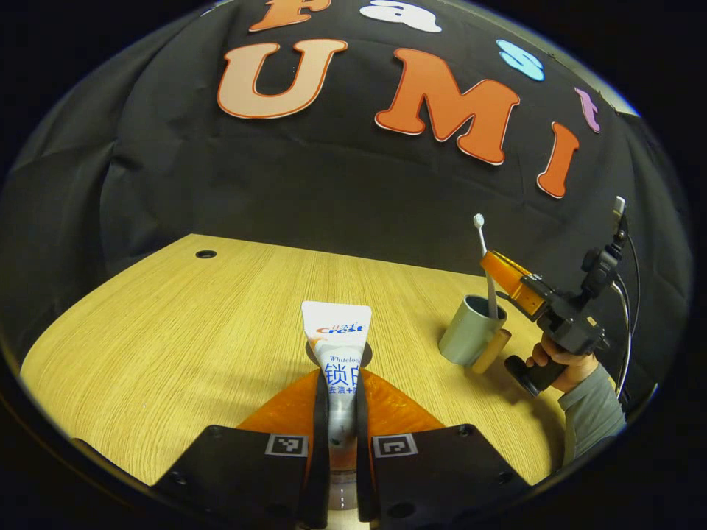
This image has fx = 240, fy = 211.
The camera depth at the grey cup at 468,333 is thirty-one centimetres.
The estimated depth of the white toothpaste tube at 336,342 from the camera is fourteen centimetres.
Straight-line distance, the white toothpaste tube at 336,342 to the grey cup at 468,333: twenty-six centimetres.
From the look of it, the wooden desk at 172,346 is twenty-three centimetres from the camera.
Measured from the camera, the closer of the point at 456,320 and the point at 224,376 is the point at 224,376.
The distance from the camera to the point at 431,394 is twenty-six centimetres.
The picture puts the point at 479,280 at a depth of seventy-five centimetres.
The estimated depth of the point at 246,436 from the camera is six centimetres.
